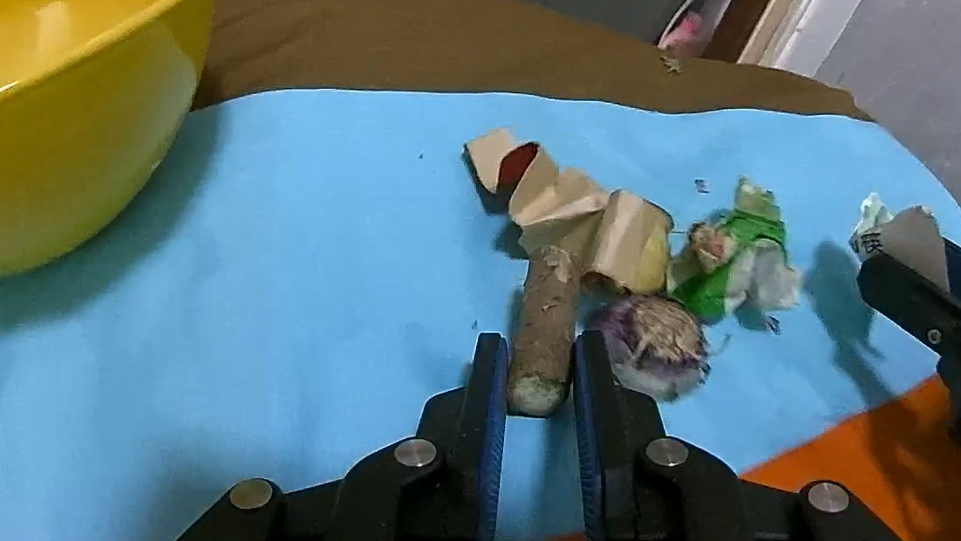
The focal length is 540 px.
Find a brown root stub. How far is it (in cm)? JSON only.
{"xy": [545, 332], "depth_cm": 11.9}
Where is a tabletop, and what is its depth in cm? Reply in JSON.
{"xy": [227, 279], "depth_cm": 11.6}
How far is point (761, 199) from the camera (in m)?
0.17
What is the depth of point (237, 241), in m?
0.12
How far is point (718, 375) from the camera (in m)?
0.15
